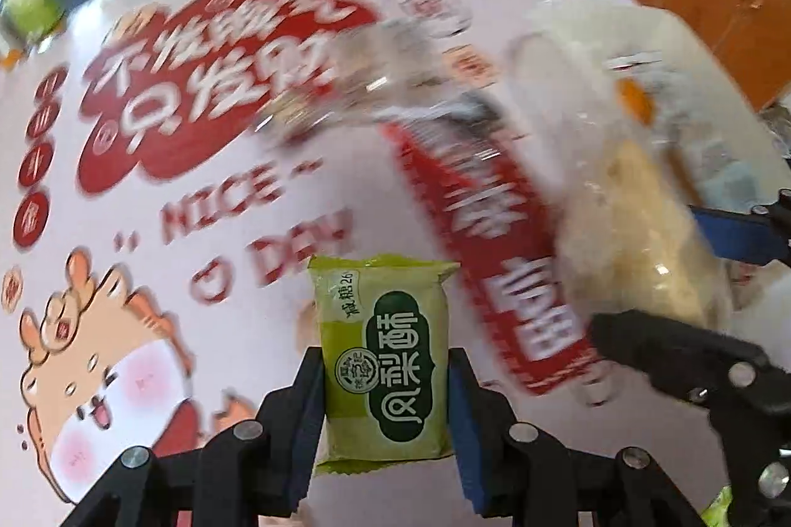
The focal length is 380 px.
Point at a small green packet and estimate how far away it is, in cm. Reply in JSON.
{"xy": [380, 308], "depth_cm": 10.9}
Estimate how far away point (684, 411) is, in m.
0.219
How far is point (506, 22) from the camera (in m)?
0.343
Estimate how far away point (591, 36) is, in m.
0.284
